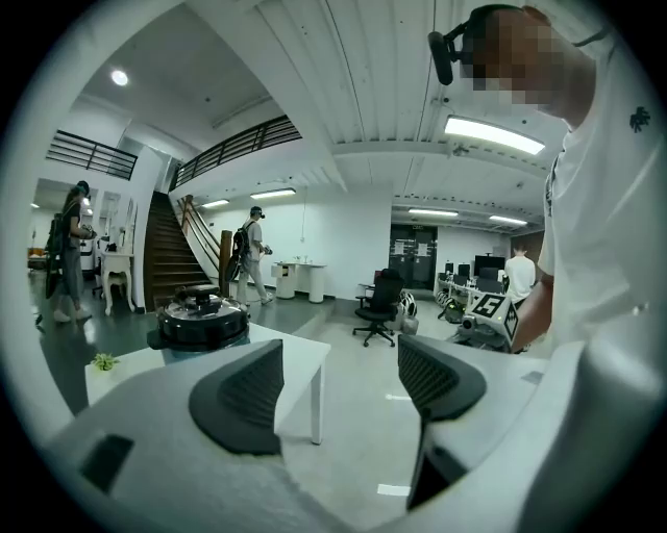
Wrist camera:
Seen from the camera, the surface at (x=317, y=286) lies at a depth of 308 cm.
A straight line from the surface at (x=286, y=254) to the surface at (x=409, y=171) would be 319 cm long.
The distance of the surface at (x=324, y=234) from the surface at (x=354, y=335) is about 218 cm.
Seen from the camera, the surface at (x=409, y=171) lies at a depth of 251 cm.
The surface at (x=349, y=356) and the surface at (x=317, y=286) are 157 cm apart.
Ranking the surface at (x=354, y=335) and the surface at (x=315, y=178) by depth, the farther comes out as the surface at (x=315, y=178).
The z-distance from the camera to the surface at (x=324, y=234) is 346 cm.
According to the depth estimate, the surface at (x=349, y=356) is 180 cm from the camera.
